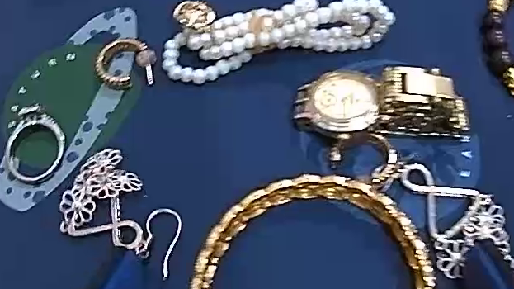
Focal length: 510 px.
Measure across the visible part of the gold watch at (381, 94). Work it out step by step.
Physical size ~ 1.7 cm
Opposite edges: (381, 73), (381, 133)
Apparent size = 133 - 73 = 60 px
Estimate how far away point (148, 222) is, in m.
0.127
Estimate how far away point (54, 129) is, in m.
0.140
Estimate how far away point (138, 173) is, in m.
0.135
